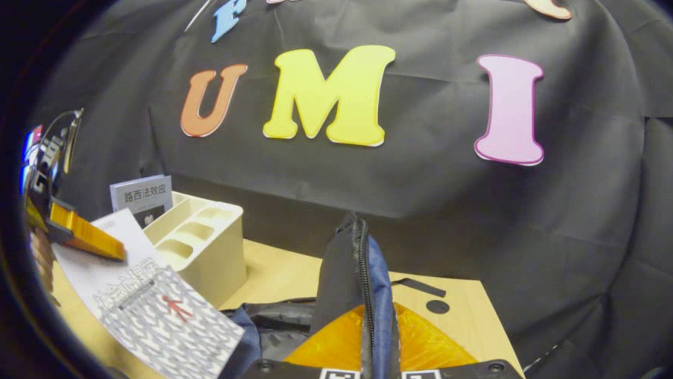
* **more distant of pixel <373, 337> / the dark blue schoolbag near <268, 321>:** the dark blue schoolbag near <268, 321>
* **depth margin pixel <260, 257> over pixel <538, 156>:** 263 millimetres
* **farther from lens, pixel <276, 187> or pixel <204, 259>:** pixel <276, 187>
